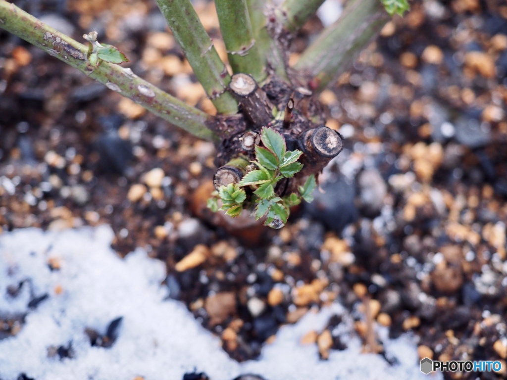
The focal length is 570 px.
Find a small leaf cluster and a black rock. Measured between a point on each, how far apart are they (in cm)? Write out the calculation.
Small leaf cluster: pixel (267, 182), depth ~ 20.1 cm
Black rock: pixel (334, 205), depth ~ 27.8 cm
Offset in the image plane ~ 3.6 cm
Depth offset = 27.8 - 20.1 = 7.7 cm
Straight-line distance = sqrt(offset in the image plane**2 + depth offset**2) = sqrt(3.6**2 + 7.7**2) = 8.5 cm
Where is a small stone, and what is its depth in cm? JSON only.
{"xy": [193, 258], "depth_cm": 26.2}
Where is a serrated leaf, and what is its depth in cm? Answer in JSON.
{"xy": [274, 142], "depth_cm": 20.2}
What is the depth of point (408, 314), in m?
0.261
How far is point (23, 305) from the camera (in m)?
0.245
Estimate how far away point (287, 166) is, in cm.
20.4
